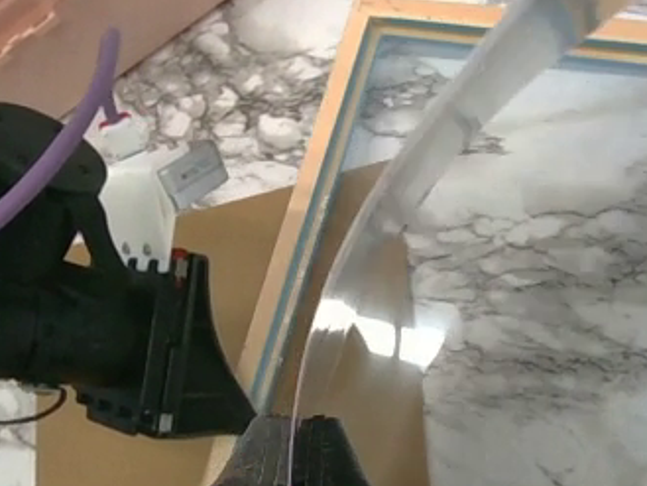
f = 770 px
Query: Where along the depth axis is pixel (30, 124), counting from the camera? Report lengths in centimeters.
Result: I'd estimate 31.7 cm.
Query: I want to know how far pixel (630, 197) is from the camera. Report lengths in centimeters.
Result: About 45.1 cm.
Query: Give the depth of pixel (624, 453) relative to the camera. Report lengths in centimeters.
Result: It's roughly 41.0 cm from the lens.
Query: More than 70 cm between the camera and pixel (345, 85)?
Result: no
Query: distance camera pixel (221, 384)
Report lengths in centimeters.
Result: Estimated at 44.0 cm.
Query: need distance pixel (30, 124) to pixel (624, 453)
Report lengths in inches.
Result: I'd say 13.3 in.
